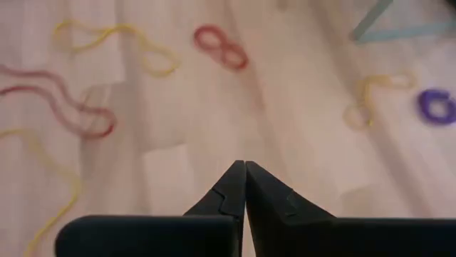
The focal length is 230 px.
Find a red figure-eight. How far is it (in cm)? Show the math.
Location: (221, 46)
Edges: (198, 28), (244, 68)
Size in pixels = sqrt((244 - 198)^2 + (68 - 28)^2) = 61 px
True size ≈ 7.5 cm
Depth = focal length * true size / size in pixels = 230 * 7.5 / 61 = 28.3 cm
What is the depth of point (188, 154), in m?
0.222
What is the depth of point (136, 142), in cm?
21.8
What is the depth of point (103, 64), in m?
0.241
